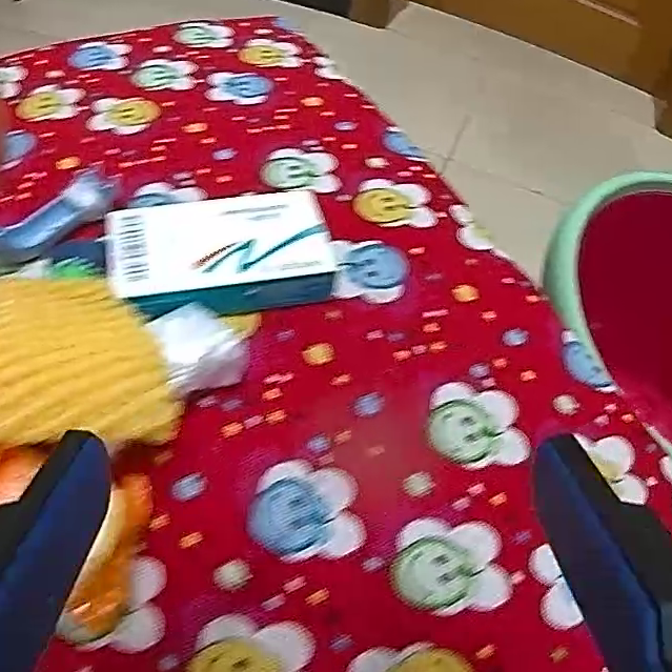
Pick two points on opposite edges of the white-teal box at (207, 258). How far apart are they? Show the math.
True size ≈ 9.2 cm
Edge pixels: (105, 270), (333, 245)
Size in pixels = √((333 - 105)² + (270 - 245)²) = 229 px
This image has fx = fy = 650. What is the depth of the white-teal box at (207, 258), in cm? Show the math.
Distance from the camera = focal length × true size / size in pixels = 650 × 9.2 / 229 = 26.1 cm
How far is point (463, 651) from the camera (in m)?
0.177
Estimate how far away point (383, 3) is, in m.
1.617
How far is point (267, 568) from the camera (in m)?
0.192
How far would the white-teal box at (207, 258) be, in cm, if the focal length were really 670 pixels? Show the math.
Distance from the camera = focal length × true size / size in pixels = 670 × 9.2 / 229 = 26.9 cm
